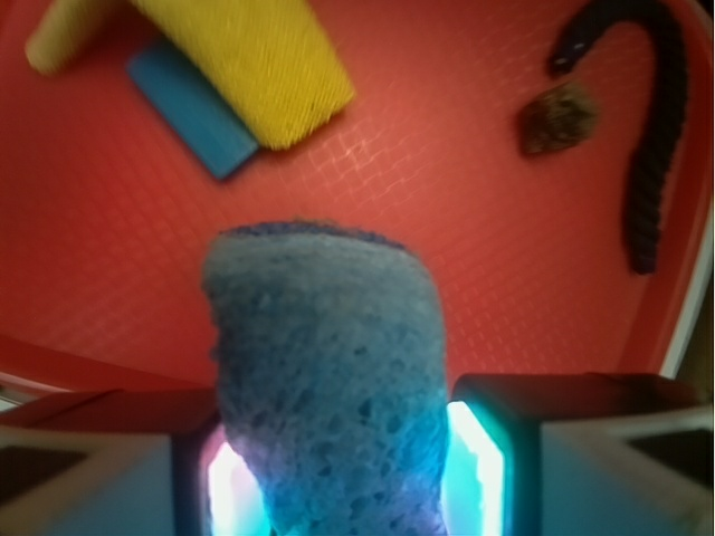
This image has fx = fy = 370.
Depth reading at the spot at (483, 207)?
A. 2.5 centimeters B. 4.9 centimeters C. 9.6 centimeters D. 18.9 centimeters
D
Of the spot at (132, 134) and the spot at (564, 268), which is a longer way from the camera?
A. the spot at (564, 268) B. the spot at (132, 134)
A
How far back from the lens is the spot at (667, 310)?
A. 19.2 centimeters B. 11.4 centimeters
A
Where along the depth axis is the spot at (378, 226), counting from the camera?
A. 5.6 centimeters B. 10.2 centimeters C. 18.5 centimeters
C
